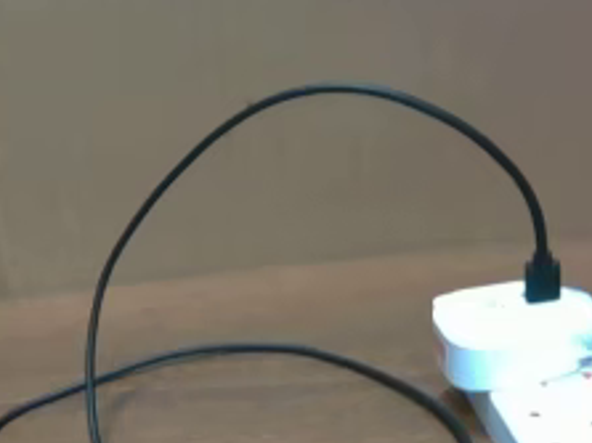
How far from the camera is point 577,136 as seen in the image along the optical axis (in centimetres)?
63.1

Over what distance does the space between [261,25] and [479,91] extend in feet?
0.48

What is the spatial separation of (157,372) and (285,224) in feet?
0.56

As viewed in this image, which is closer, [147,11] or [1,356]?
[1,356]

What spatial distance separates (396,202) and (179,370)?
0.688ft

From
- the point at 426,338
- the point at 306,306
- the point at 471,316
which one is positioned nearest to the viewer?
the point at 471,316

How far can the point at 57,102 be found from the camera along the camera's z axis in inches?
23.22

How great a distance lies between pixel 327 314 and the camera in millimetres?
559

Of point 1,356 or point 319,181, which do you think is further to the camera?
point 319,181

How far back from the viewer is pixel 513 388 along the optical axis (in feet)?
1.38

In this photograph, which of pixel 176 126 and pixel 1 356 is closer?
pixel 1 356

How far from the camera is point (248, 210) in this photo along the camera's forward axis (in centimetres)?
62.6

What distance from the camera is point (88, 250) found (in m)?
0.62

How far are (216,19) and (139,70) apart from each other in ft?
0.20

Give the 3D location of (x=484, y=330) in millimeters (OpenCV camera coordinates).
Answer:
(83, 51, 420)

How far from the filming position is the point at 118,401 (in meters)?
0.48

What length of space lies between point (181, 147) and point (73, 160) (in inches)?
3.05

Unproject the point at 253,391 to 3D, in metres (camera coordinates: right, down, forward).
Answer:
(-0.024, 0.094, 0.479)

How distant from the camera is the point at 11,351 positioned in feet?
1.78

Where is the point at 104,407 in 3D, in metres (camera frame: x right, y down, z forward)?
(-0.106, 0.104, 0.472)

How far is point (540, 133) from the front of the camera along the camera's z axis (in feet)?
2.06

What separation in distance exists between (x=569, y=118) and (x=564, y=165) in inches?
1.24

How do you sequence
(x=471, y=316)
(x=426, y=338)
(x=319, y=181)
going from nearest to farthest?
(x=471, y=316) → (x=426, y=338) → (x=319, y=181)
